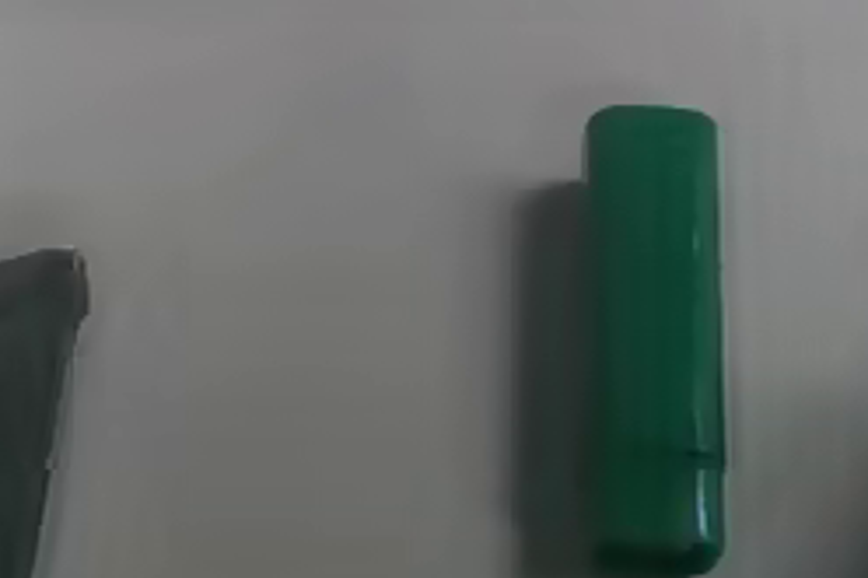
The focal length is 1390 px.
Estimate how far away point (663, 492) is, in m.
0.085
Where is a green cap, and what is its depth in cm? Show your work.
Pixel: (656, 155)
Edge pixels: (651, 106), (660, 568)
Size in pixels = sqrt((660 - 651)**2 + (568 - 106)**2) = 462 px
Actual size ~ 3.1 cm
Depth = focal length * actual size / size in pixels = 1390 * 3.1 / 462 = 9.3 cm
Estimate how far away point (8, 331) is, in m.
0.083
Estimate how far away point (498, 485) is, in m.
0.093
